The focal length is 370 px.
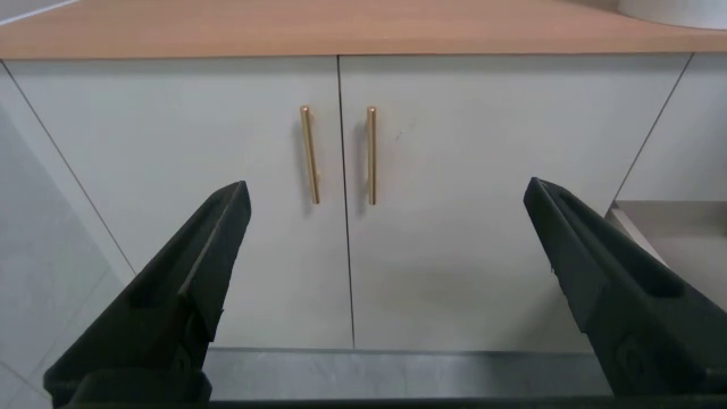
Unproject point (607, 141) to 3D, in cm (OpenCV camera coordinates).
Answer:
(32.5, -8.6, 48.6)

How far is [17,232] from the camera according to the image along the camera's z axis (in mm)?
484

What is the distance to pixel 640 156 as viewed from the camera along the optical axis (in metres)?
0.503

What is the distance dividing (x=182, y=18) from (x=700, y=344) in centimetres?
56.4

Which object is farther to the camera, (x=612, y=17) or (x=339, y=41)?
(x=612, y=17)

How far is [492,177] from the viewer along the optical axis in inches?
20.68

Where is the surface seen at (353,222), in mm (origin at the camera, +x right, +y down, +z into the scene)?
(-12, 23, 583)

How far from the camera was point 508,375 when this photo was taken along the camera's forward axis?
890mm

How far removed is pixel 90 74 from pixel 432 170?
0.433 metres

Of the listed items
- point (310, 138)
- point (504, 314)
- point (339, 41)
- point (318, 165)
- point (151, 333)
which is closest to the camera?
point (151, 333)

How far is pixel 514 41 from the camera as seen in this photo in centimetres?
39.1

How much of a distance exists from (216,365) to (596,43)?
3.219ft

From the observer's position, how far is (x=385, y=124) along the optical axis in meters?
0.469

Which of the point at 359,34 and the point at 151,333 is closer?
the point at 151,333

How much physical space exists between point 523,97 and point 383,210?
0.802ft

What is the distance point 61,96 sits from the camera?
1.448 ft

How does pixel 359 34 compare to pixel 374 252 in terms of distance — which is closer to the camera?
pixel 359 34

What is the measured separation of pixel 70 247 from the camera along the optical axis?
571 mm

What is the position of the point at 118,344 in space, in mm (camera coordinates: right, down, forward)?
(-44, 25, 66)

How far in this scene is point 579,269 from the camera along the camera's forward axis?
0.311 feet

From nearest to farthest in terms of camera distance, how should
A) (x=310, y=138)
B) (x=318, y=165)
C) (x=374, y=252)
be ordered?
(x=310, y=138)
(x=318, y=165)
(x=374, y=252)

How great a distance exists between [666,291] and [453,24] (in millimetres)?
422

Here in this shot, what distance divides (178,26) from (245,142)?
0.504ft
